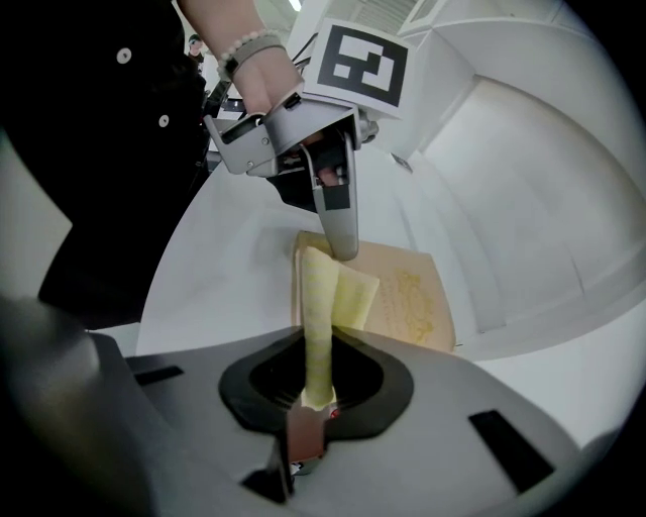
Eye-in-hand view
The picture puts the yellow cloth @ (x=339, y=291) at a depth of 0.11 m.
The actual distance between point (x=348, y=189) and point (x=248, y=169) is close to 0.08 m.
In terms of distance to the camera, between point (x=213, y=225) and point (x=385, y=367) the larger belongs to point (x=213, y=225).
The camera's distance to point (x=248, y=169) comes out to 0.10 m.
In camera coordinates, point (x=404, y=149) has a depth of 0.53 m.
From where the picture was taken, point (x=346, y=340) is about 0.08 m away.
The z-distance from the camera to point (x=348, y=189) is 0.10 m.
